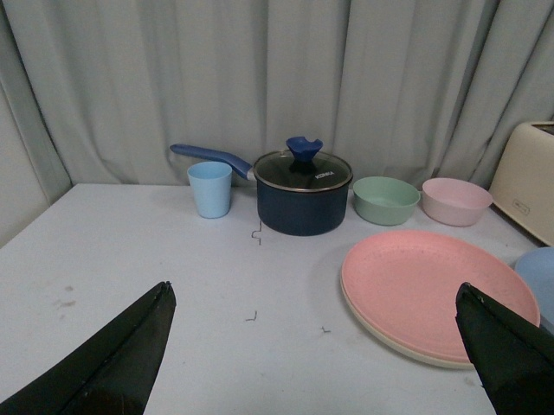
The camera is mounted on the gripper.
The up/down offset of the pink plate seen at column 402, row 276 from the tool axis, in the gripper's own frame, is 9.7 inches down.
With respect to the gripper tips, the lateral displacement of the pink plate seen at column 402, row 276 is 6.6 inches right.
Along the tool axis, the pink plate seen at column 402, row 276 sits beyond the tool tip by 11.5 inches.
